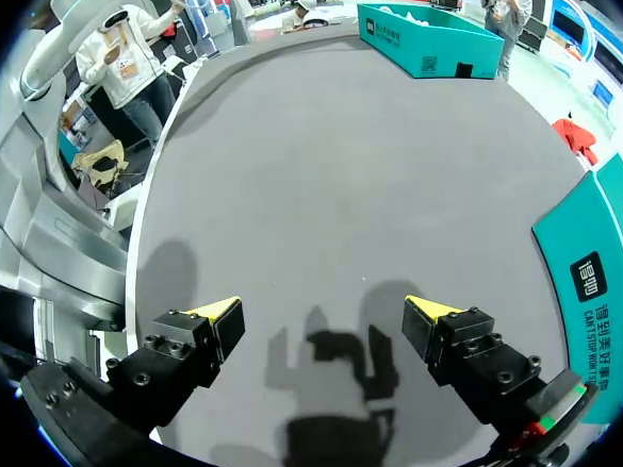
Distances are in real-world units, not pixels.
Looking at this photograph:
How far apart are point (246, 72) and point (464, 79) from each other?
611 millimetres

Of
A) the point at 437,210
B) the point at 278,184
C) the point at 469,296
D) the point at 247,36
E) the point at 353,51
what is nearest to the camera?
the point at 469,296

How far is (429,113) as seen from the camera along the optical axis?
0.33 m

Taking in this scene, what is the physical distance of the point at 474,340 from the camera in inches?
2.43

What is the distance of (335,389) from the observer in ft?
0.63

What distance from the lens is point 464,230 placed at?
0.23 m

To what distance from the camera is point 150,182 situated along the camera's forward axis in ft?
1.28

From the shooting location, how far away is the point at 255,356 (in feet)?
0.72

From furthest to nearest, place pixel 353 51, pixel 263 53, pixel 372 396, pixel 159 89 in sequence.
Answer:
pixel 159 89
pixel 263 53
pixel 353 51
pixel 372 396

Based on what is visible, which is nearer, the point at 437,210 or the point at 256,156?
the point at 437,210

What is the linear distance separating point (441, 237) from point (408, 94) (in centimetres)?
31.3

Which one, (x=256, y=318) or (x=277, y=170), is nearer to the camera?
(x=256, y=318)

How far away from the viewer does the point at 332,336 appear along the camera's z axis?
217 mm

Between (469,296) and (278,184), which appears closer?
(469,296)

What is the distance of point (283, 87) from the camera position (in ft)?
1.42

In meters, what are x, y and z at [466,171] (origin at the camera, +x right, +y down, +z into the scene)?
(0.228, -0.088, 0.266)

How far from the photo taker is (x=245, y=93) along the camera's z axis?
457mm

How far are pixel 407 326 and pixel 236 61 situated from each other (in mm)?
889

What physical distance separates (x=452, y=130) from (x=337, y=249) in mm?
291

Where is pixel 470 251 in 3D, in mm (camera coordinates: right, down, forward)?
(189, 24, 222)

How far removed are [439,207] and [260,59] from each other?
70.2cm

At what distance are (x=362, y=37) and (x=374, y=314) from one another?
0.79 meters

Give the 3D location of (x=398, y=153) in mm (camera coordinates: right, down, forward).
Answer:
(128, -116, 298)
